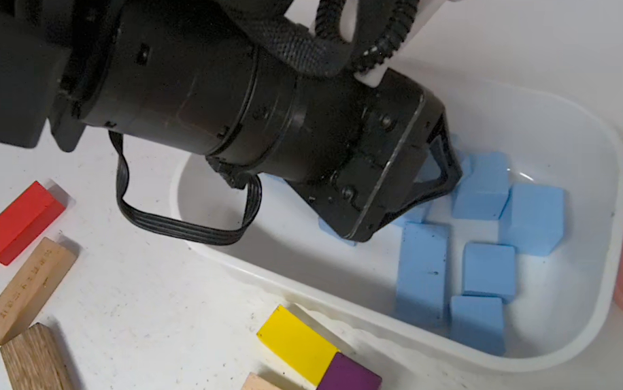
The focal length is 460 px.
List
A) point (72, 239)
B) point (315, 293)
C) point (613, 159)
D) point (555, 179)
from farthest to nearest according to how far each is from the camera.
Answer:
point (72, 239) > point (555, 179) > point (613, 159) > point (315, 293)

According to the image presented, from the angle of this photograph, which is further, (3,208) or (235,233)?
(3,208)

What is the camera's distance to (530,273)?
29.7 centimetres

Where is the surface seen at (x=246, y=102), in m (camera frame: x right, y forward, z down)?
(-0.023, 0.166, -0.030)

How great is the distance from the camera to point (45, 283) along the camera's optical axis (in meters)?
0.317

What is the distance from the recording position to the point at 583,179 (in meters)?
0.290

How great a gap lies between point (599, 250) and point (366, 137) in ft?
0.466

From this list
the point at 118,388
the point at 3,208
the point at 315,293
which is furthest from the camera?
the point at 3,208

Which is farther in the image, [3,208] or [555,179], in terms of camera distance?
[3,208]

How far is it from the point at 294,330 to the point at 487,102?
183 millimetres

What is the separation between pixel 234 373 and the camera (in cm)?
28.2

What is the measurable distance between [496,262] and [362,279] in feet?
0.274

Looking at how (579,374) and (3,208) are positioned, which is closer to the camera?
(579,374)

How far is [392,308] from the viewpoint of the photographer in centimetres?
29.3

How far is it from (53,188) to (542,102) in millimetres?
364

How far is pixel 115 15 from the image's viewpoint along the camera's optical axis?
0.132 m

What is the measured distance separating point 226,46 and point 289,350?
18.0cm

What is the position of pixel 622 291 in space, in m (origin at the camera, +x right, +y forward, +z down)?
(0.189, 0.284, 0.057)

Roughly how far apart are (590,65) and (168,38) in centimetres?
35.2

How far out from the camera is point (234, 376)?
28.1 centimetres

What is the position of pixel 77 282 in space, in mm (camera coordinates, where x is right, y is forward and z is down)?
(-173, 326, 61)

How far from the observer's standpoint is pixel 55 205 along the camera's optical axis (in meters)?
0.353

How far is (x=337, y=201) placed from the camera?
0.208 m
